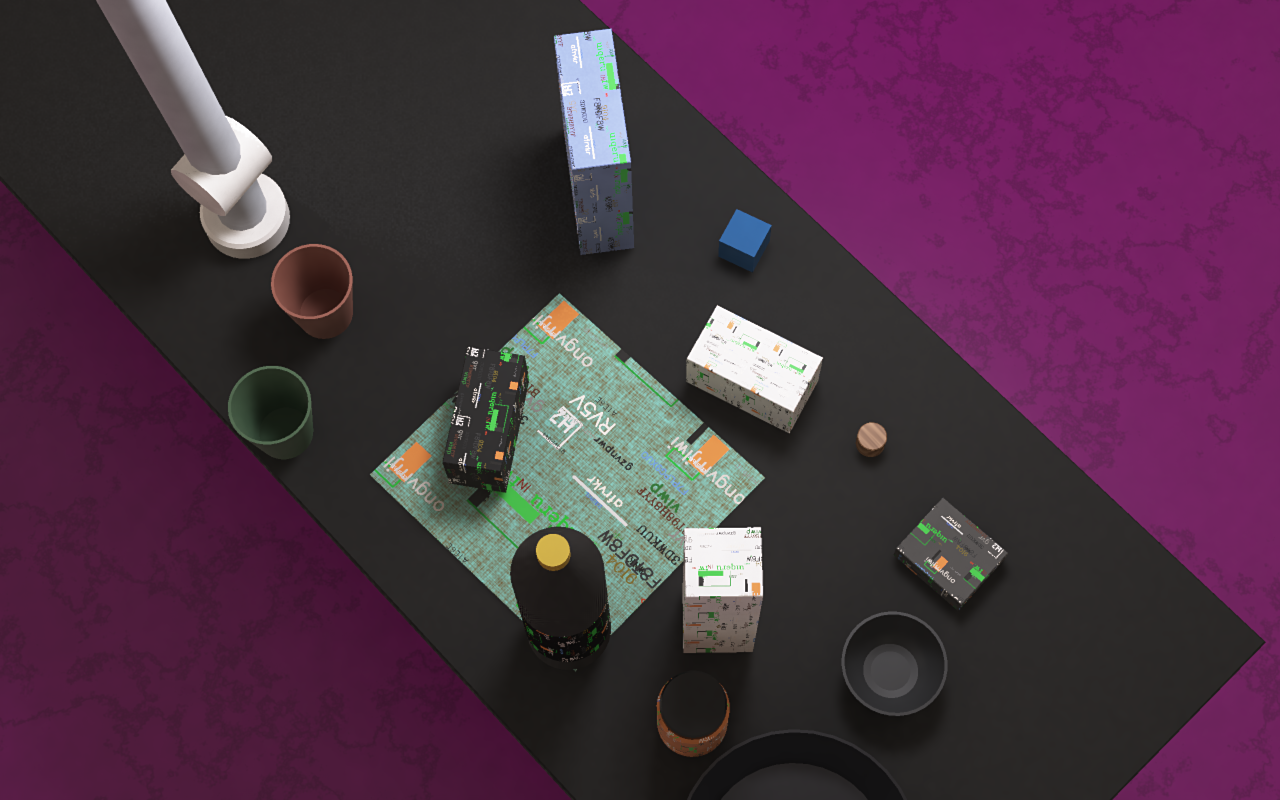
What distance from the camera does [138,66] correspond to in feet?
6.205

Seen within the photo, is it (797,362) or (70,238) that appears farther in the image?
(70,238)

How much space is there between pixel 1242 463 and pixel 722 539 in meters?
1.215

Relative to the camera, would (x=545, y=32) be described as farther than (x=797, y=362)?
Yes

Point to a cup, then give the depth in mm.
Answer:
[315,289], 2218 mm

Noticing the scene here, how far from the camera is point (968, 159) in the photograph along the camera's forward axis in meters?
2.979

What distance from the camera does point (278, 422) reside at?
85.48 inches

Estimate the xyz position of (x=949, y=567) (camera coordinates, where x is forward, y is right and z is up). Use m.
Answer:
(2.084, 0.320, -0.173)

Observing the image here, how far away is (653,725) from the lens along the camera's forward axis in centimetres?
206.2

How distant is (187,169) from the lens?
2.083 metres

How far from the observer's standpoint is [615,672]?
2080 millimetres

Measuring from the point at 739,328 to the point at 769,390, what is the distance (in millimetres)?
76

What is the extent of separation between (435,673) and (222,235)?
78.1cm

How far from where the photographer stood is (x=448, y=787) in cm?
268.3

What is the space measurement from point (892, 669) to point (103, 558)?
123.7cm

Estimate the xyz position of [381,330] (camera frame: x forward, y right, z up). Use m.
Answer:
(2.209, -0.283, 0.076)

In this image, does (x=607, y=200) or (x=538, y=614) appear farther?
(x=607, y=200)

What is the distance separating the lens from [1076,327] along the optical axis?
288.9 cm
